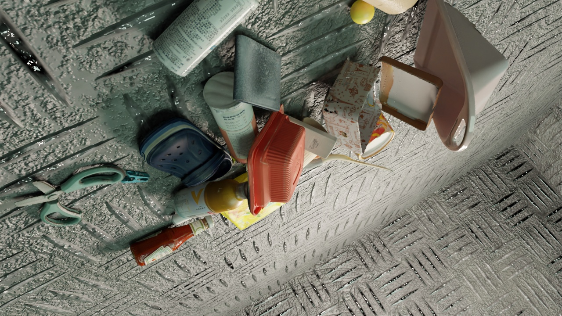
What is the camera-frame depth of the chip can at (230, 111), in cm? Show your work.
Opposite edges: (207, 80), (246, 162)
Actual size across the view ≈ 16.2 cm
Apparent size = √((246 - 207)² + (162 - 80)²) = 91 px
Focal length ≈ 400 px
Distance from the camera = focal length · actual size / apparent size = 400 · 16.2 / 91 = 71.2 cm
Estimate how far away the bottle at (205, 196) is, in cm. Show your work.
Opposite edges: (174, 206), (243, 192)
Actual size across the view ≈ 14.9 cm
Apparent size = √((243 - 174)² + (206 - 192)²) = 70 px
Distance from the camera = focal length · actual size / apparent size = 400 · 14.9 / 70 = 85.1 cm
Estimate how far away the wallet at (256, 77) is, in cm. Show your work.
Opposite edges: (237, 35), (278, 111)
Actual size across the view ≈ 13.6 cm
Apparent size = √((278 - 237)² + (111 - 35)²) = 86 px
Distance from the camera = focal length · actual size / apparent size = 400 · 13.6 / 86 = 63.3 cm
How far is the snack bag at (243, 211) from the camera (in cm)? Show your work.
Opposite edges: (234, 178), (274, 211)
Actual size across the view ≈ 13.3 cm
Apparent size = √((274 - 234)² + (211 - 178)²) = 52 px
Distance from the camera = focal length · actual size / apparent size = 400 · 13.3 / 52 = 102.3 cm
